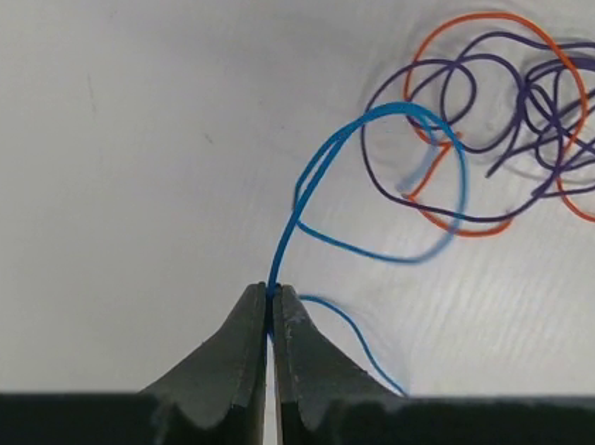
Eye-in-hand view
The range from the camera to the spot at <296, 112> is twenty-three centimetres.
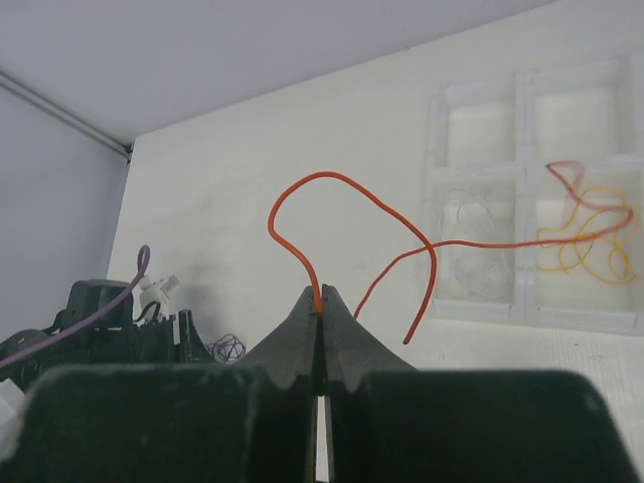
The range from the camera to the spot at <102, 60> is seventy-five centimetres.
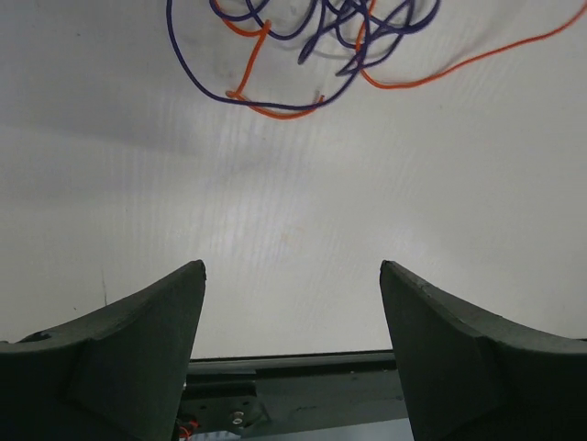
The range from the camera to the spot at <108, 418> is seven centimetres.
